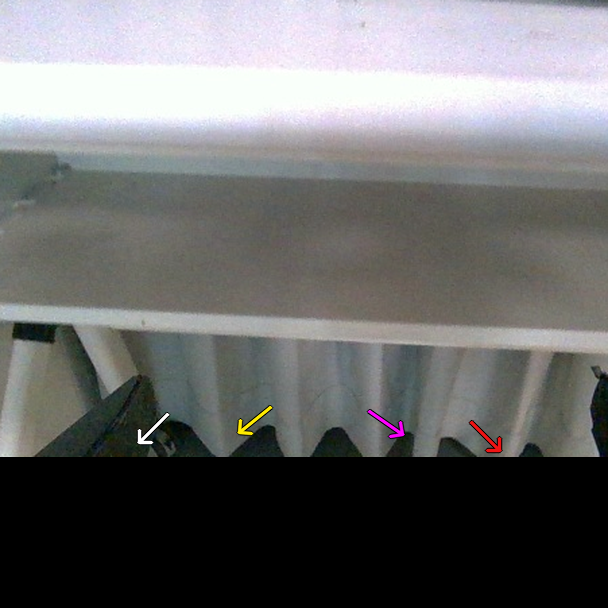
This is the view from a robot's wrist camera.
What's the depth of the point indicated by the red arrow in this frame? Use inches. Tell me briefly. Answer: I'd estimate 32.2 inches.
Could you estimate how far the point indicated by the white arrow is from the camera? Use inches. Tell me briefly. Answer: 3.6 inches or so.
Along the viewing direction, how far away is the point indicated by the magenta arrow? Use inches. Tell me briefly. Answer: Approximately 34.7 inches.
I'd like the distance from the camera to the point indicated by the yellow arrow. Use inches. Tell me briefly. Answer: Around 34.2 inches.
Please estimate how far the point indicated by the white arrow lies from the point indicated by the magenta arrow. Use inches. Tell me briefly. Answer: Looks like 34.3 inches.
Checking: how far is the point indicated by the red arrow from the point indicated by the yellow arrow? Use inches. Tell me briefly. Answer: They're about 16.5 inches apart.
